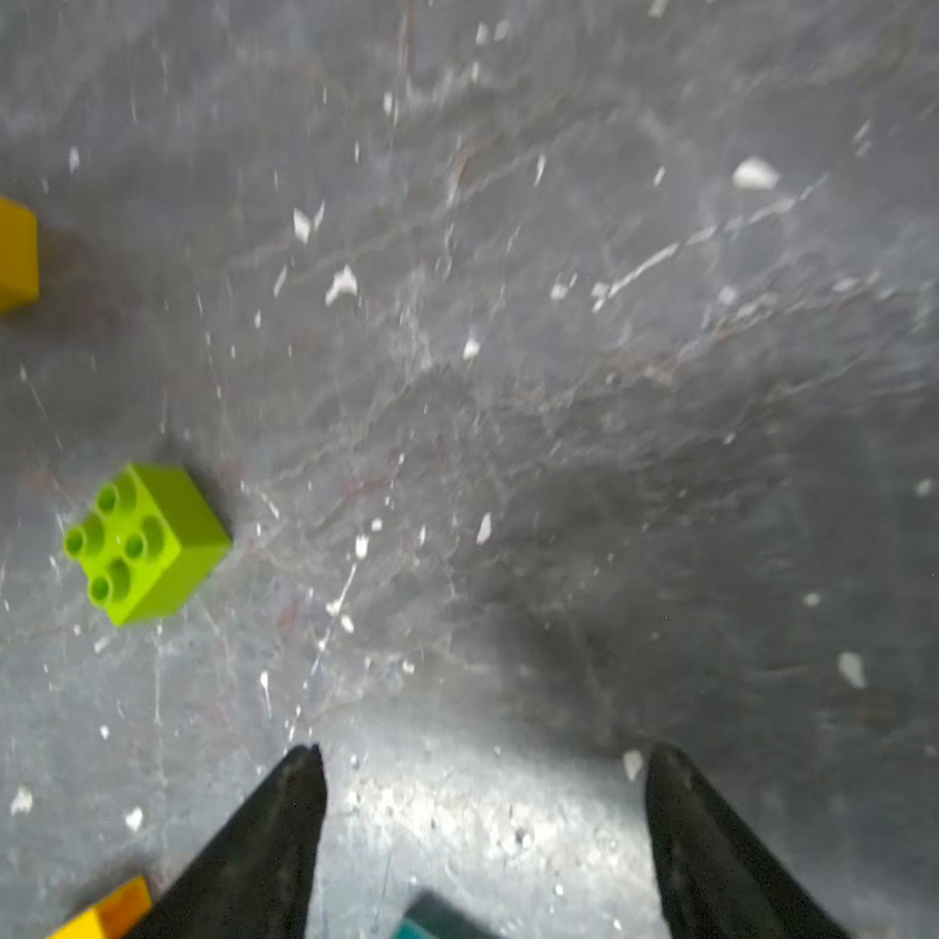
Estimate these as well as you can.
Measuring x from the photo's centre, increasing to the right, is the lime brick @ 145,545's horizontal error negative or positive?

Negative

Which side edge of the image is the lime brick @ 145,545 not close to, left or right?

Right

